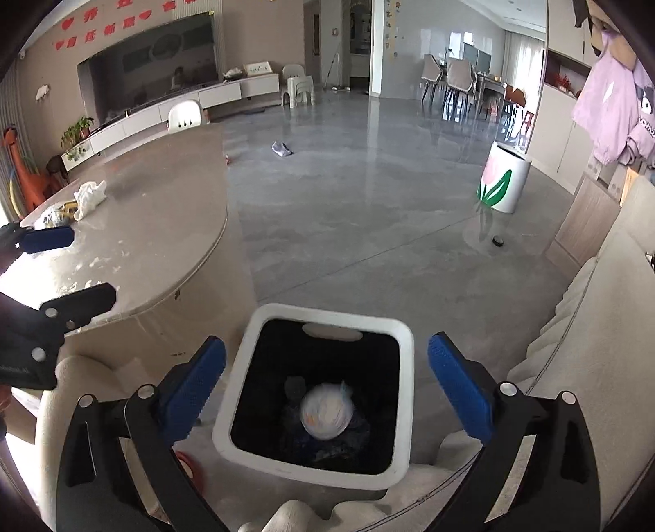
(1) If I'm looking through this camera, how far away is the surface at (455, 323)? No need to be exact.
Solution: 592 mm
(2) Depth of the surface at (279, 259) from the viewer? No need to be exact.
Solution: 769 mm
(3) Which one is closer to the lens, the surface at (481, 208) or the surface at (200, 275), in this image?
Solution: The surface at (200, 275)
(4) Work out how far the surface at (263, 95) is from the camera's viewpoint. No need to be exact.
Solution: 2284 mm
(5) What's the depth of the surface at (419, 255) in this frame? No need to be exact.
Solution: 768 mm
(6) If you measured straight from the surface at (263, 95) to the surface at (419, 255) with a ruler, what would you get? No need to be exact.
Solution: 2657 mm
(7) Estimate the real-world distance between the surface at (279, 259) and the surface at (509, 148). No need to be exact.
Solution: 1184 mm
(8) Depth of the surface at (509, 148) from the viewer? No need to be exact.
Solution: 879 mm
